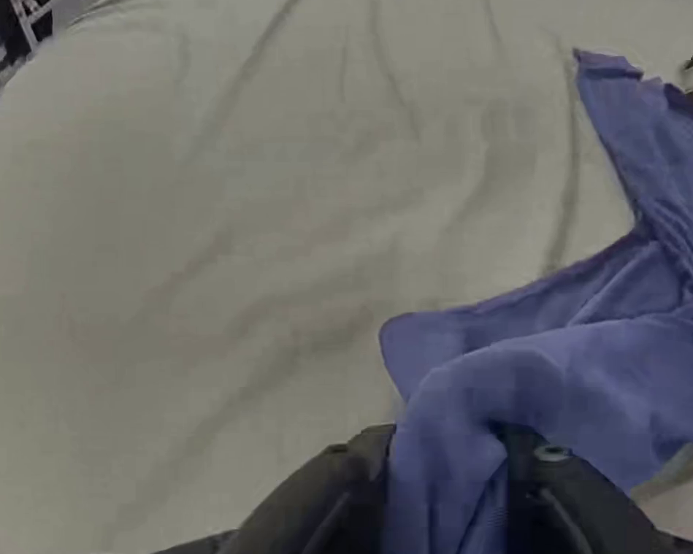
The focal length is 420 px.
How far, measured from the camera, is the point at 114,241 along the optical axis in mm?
365

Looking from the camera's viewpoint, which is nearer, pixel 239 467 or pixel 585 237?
pixel 239 467

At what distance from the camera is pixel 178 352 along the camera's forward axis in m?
0.295

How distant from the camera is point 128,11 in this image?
78.0 cm

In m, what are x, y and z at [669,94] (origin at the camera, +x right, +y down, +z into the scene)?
(0.365, -0.213, 0.345)

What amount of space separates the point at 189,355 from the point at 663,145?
47.2 centimetres

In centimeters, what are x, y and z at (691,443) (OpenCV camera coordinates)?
(21.6, 11.6, 19.1)

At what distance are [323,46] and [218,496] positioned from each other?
53.0 cm

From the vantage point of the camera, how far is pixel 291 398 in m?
0.266

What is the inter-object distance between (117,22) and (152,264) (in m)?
0.762

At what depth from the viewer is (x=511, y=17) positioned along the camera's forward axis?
535mm

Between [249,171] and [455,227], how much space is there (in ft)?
0.665

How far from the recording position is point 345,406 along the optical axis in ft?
0.847

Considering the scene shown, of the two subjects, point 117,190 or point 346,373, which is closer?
point 346,373

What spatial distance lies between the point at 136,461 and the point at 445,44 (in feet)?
1.861

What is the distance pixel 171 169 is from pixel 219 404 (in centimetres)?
25.5

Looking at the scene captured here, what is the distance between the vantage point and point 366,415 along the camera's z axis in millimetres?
252

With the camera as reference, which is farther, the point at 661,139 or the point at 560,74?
the point at 560,74

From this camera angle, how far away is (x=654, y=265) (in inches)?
10.23

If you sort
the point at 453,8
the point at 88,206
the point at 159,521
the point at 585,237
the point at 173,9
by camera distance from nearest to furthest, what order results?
the point at 159,521, the point at 585,237, the point at 88,206, the point at 453,8, the point at 173,9

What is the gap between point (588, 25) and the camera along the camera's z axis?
515 millimetres

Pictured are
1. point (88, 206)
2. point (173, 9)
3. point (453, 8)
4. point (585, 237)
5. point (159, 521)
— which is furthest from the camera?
point (173, 9)

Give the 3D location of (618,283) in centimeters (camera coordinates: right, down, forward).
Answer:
(19.2, 0.7, 25.3)
